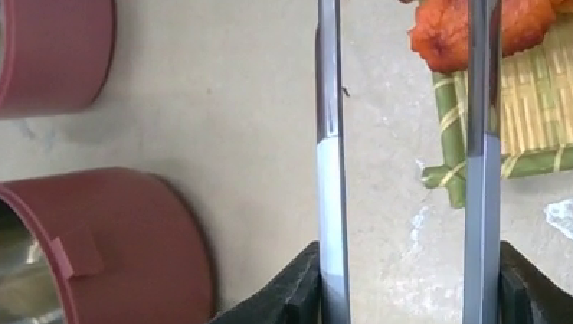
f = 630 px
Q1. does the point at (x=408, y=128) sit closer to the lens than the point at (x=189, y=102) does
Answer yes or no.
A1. Yes.

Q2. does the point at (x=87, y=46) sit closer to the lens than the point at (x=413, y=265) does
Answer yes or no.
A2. No.

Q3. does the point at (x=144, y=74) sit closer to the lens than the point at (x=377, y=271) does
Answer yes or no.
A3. No.

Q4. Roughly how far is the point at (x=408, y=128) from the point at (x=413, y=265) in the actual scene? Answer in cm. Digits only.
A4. 6.7

